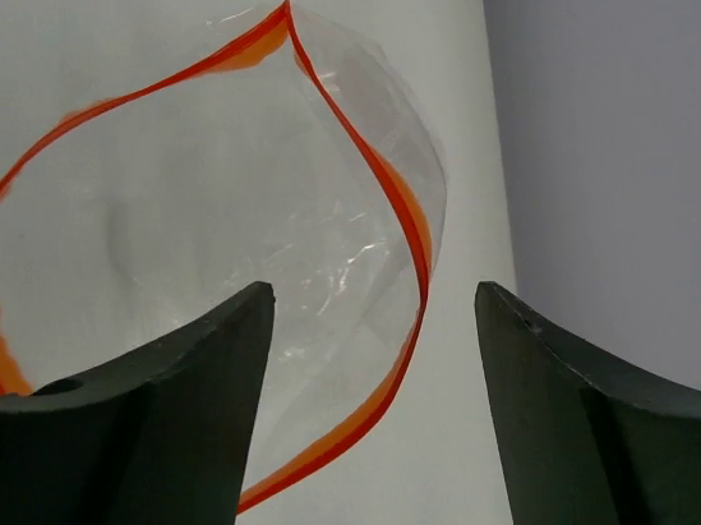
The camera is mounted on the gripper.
> From the wrist camera, does the zip-top bag located at (234, 206) show up left or right of the gripper?
(A) left (B) right
(A)
> Would the zip-top bag located at (234, 206) remain out ahead of the end effector after it moves 20 cm forward?
(A) Yes (B) No
(B)
